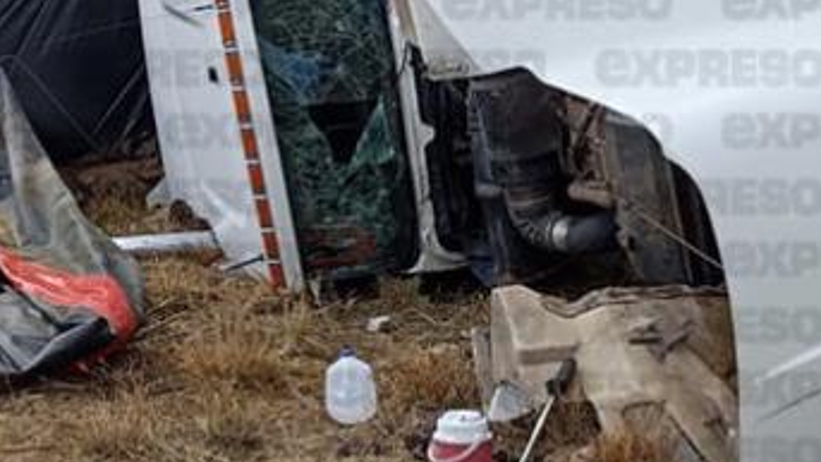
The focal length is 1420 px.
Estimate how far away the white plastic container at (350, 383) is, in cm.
452.7
